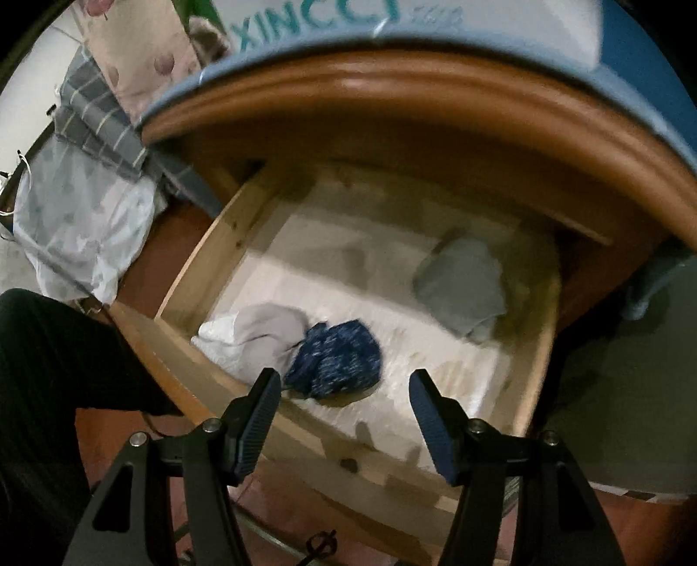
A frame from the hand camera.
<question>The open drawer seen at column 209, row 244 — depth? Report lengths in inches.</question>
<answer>11.2in.</answer>
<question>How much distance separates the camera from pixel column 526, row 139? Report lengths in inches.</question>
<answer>Depth: 2.7in.</answer>
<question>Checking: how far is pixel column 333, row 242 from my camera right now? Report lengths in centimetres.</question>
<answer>Maybe 31.3cm.</answer>
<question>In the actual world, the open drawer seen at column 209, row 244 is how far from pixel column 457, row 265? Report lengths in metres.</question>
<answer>Roughly 0.271m.</answer>
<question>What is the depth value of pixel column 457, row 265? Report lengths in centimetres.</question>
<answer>I'd estimate 22.7cm.</answer>
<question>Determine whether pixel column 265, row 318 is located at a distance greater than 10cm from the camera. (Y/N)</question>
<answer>Y</answer>
